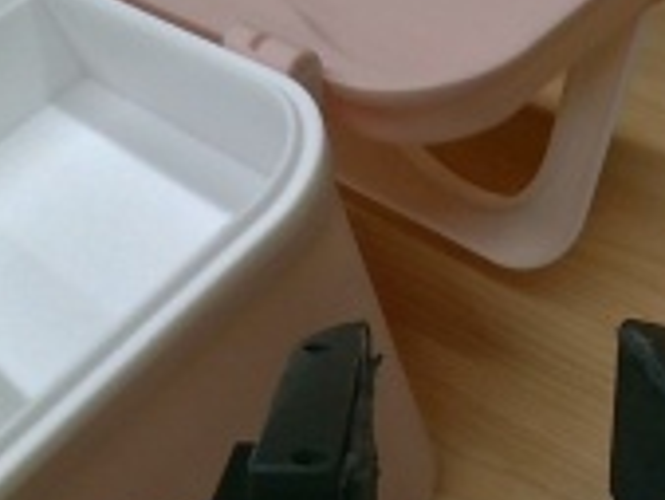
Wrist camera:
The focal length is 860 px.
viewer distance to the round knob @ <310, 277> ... not in the image
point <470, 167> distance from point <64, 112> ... 15.2 centimetres
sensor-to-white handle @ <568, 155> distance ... 22.7 centimetres
